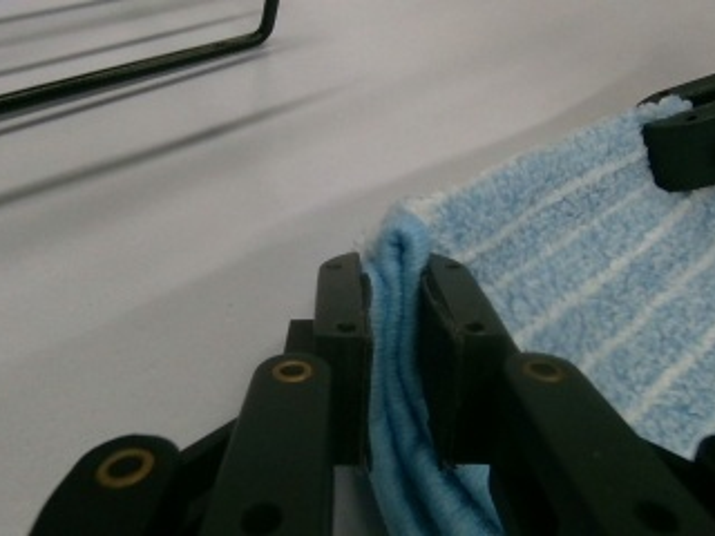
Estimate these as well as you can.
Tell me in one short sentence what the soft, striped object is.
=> It is a towel or cloth.
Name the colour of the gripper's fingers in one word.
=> Black
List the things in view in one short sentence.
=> There is a blue and white striped cloth, black gripper jaws, a thin dark rod with a bent end, and a pale surface.
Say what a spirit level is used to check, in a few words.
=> Whether a surface is level
Measure how far the spot at pixel 425,130 and the cloth near 628,302 are from each other. Report lengths in meters.
=> about 0.081m
